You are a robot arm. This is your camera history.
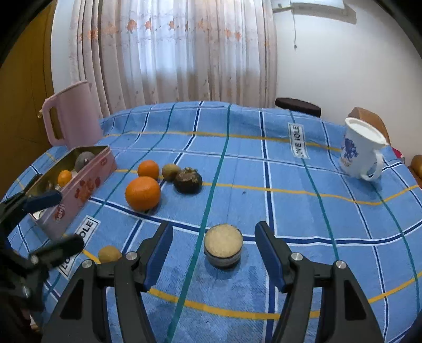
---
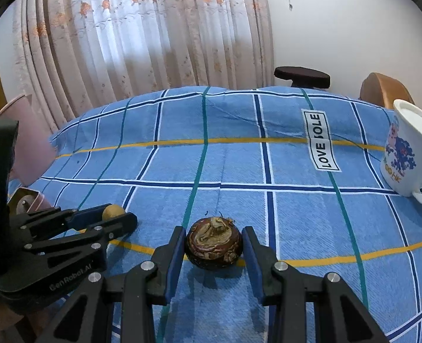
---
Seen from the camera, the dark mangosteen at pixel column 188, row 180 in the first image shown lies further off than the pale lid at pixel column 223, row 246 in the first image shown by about 86 mm.
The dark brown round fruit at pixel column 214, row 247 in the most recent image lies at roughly 101 mm from the camera.
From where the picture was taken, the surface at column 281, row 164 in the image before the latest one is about 261 mm away.
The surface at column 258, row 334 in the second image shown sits 77 mm from the camera.
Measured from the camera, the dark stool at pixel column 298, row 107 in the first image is 1535 mm away.
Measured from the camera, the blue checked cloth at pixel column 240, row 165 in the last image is 204 mm away.
